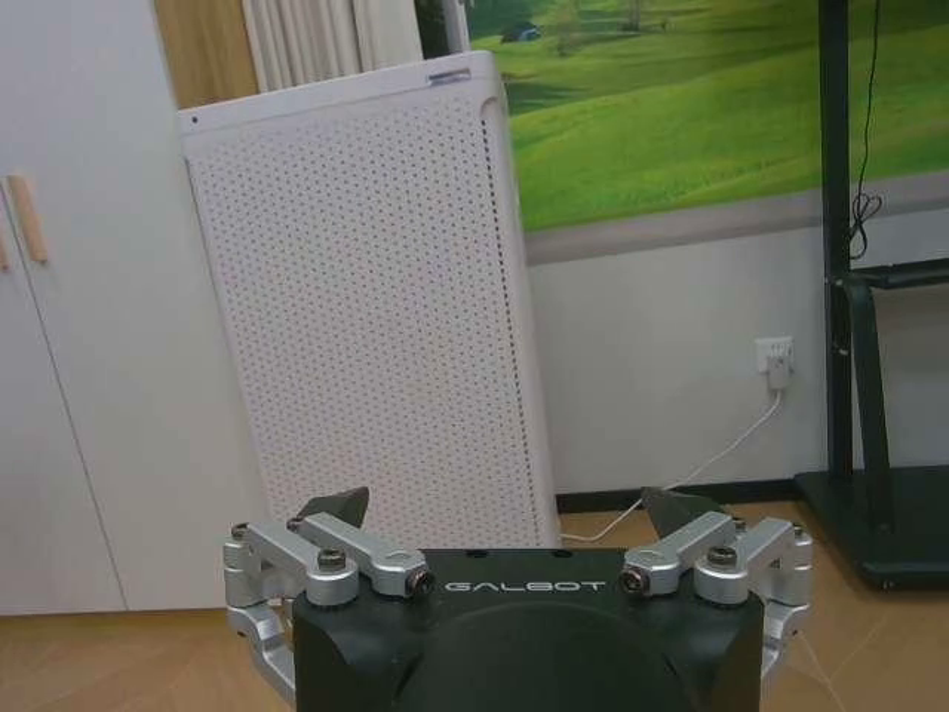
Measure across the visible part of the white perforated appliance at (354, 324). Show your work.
True size ≈ 54.7 cm
Edge pixels: (228, 344), (528, 297)
Size in the image = √((528 - 228)² + (344 - 297)²) = 304 px
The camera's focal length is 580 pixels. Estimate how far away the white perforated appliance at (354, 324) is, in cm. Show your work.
Depth = focal length · true size / size in the image = 580 · 54.7 / 304 = 104.4 cm
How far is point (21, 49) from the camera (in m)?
1.025
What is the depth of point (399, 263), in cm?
97.4
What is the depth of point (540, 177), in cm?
141.3
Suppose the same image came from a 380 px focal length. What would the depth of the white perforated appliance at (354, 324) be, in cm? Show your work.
Depth = focal length · true size / size in the image = 380 · 54.7 / 304 = 68.4 cm
